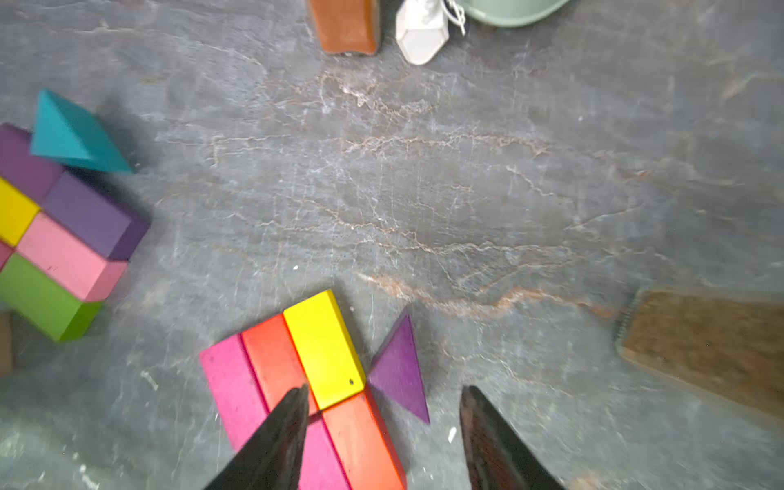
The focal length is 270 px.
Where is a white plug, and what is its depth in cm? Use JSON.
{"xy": [420, 34], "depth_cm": 16.6}
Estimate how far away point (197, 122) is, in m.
0.200
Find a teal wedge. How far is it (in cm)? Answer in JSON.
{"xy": [71, 136], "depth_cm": 17.1}
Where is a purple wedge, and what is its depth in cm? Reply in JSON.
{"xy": [399, 373], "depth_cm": 15.3}
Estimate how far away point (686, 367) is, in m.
0.132
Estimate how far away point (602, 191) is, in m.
0.182
